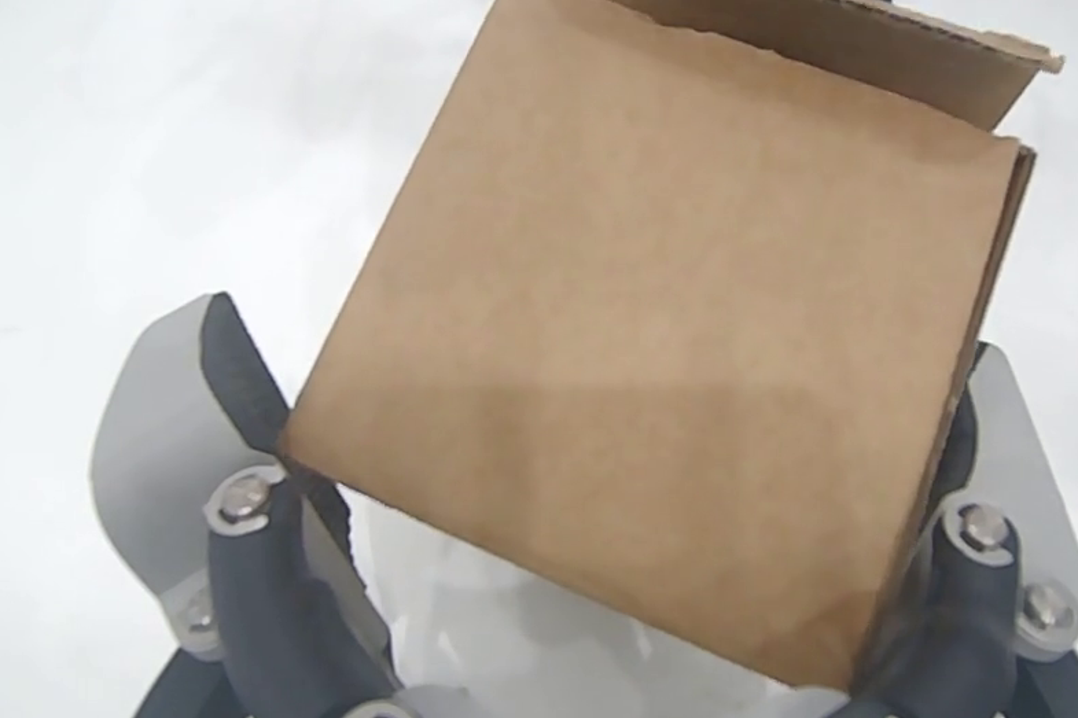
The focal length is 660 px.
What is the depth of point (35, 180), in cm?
19.3
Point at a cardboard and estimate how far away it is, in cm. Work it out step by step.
Location: (652, 337)
Endpoints: (422, 148), (959, 387)
Size in the image = √((959 - 422)² + (387 - 148)²) = 588 px
Real size ≈ 8.9 cm
Distance = focal length · real size / size in the image = 660 · 8.9 / 588 = 10.0 cm
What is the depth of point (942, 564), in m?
0.077
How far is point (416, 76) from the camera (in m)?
0.209
